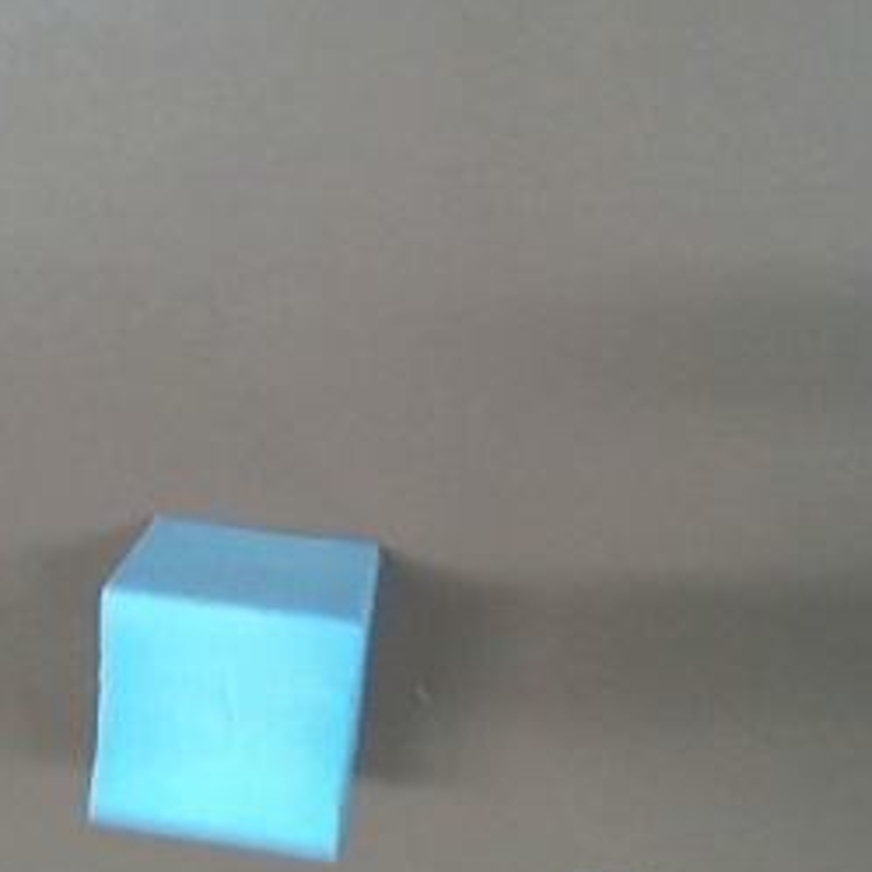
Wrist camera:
The blue block at pixel [236, 684] sits toward which compass direction, west or east, if this photo was taken with the camera level and looking north?
west

Is more or less of the blue block at pixel [236, 684] found on the photo's right half than on its left half?
less

